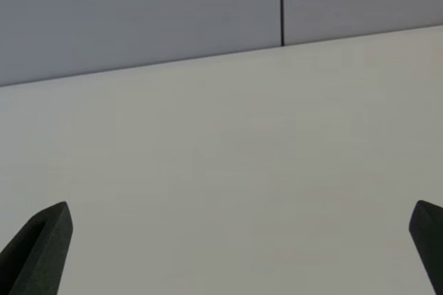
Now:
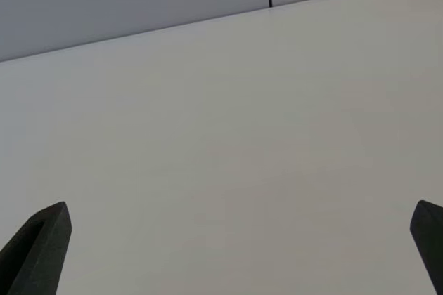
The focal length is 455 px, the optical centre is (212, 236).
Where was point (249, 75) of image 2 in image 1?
[263, 145]
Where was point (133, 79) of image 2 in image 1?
[141, 132]
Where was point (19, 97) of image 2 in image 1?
[21, 143]
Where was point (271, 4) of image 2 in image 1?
[283, 43]
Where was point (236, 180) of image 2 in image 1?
out of view
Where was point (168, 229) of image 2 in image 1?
out of view
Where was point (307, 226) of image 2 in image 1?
out of view
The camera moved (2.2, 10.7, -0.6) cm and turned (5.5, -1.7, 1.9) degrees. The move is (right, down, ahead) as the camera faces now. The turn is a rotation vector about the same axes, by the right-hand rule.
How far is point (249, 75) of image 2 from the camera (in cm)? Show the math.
In image 1: (263, 145)
Lens distortion: small
Corrected for the turn = (263, 145) rotated by (-5.5, 1.7, -1.9) degrees = (274, 188)
Disparity in y = 188 - 75 = 113 px
Pixels from centre = 188 - 236 = -48 px
Depth = (focal length * move down - pixels from centre * move ahead) / disparity = (455 * 10.7 - (-48) * (-0.6)) / 113 = (4868.5 - 28.8) / 113 = 4839.7 / 113 = 42.8 cm
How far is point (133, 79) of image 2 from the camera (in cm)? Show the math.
In image 1: (141, 132)
Lens distortion: small
Corrected for the turn = (141, 132) rotated by (-5.5, 1.7, -1.9) degrees = (153, 180)
Disparity in y = 180 - 79 = 101 px
Pixels from centre = 180 - 236 = -56 px
Depth = (focal length * move down - pixels from centre * move ahead) / disparity = (455 * 10.7 - (-56) * (-0.6)) / 101 = (4868.5 - 33.6) / 101 = 4834.9 / 101 = 47.9 cm
